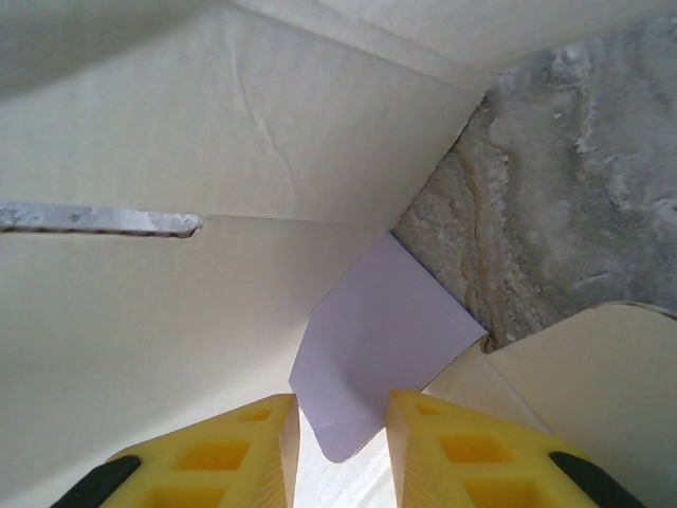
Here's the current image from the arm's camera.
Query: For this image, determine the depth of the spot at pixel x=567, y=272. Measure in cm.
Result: 7.7 cm.
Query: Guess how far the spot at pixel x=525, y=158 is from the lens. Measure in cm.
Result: 8.2 cm.
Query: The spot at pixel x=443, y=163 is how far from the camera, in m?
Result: 0.098 m.
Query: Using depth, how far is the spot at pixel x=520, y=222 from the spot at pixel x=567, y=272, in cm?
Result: 1.3 cm.
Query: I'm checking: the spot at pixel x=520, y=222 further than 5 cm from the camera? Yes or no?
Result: Yes.
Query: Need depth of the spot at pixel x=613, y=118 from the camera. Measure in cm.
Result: 7.0 cm.
